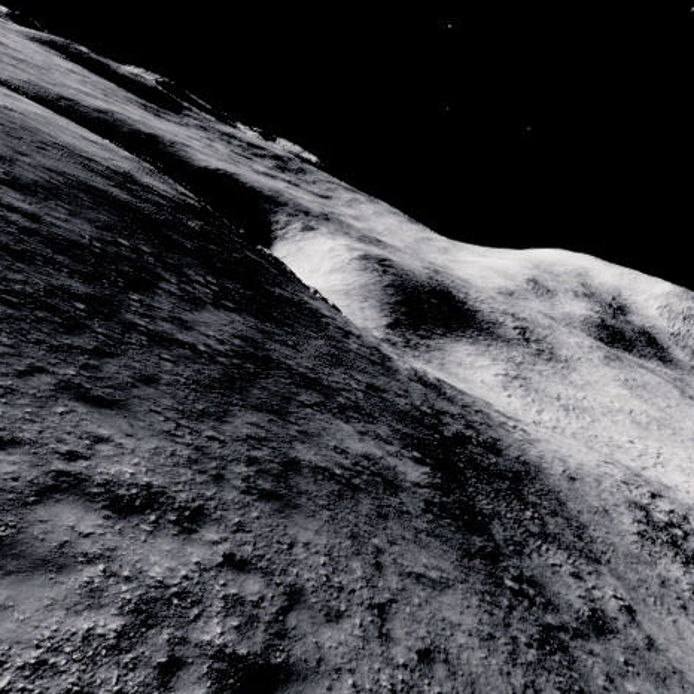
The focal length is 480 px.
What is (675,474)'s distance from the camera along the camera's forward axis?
55.0 m

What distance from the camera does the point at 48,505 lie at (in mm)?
6961

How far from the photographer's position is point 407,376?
3041 cm

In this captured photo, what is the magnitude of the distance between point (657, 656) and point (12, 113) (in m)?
35.9

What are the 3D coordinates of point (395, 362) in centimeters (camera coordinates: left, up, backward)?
(-322, -92, -3193)

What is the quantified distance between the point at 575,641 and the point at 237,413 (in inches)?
458

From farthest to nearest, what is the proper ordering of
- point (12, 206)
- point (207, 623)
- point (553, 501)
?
1. point (553, 501)
2. point (12, 206)
3. point (207, 623)

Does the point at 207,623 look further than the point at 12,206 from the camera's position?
No

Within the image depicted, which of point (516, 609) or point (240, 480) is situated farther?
point (516, 609)

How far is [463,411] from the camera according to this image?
31.2 metres

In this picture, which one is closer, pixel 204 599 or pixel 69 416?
pixel 204 599

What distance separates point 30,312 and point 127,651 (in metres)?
7.83

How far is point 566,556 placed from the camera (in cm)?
2050

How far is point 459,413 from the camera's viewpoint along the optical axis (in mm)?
30119

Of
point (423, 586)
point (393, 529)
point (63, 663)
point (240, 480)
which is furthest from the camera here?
point (393, 529)

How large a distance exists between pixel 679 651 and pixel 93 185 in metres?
30.0

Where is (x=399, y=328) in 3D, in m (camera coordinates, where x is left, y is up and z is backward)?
(-8.52, 3.25, -76.93)

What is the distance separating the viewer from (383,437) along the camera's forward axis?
62.1 feet

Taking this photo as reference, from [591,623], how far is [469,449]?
31.8ft

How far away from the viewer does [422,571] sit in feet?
40.4

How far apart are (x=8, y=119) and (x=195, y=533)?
23861 millimetres

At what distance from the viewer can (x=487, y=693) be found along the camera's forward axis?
9826 mm

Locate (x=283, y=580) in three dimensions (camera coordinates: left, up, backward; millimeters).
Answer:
(1117, -4061, -8807)
